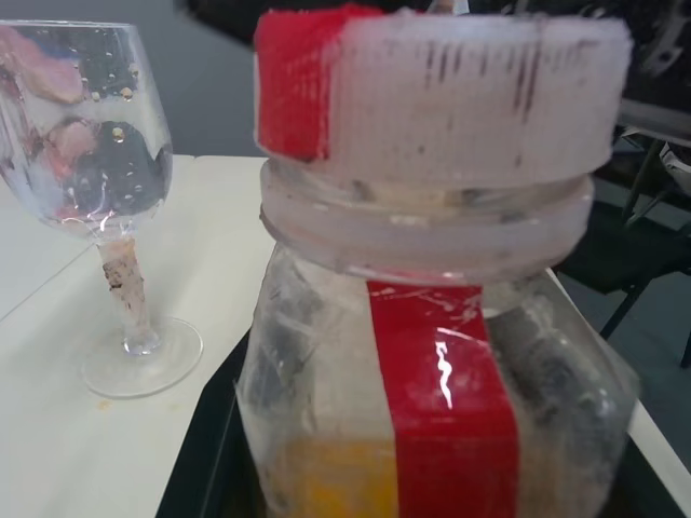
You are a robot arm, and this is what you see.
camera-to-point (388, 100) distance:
2.5 inches
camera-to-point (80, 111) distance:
6.5 inches
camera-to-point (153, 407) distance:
9.0 inches
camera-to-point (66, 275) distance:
13.0 inches
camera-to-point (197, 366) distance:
10.1 inches
